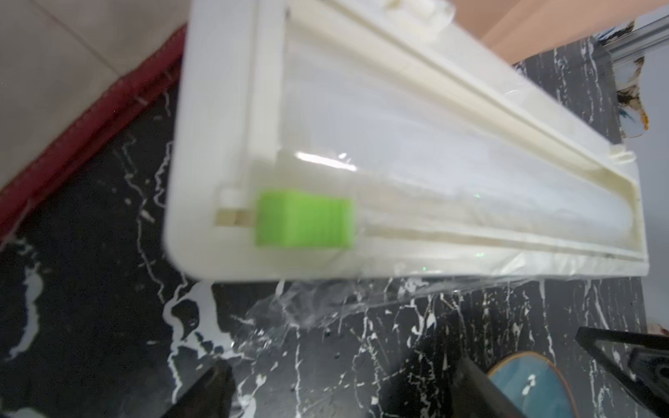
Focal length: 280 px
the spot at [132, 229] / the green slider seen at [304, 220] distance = 9.2 cm.
